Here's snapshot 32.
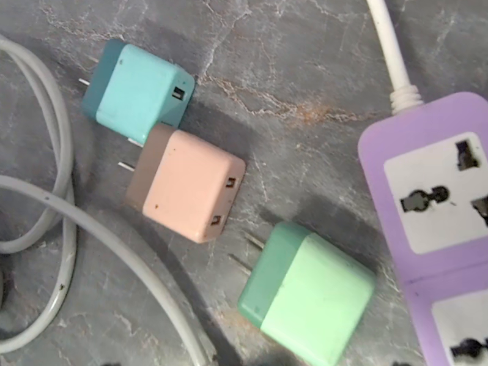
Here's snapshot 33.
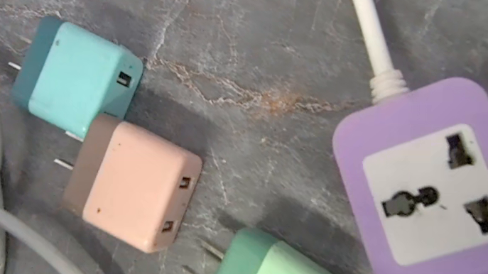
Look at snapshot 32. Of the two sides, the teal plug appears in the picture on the left.
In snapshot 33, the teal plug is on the left.
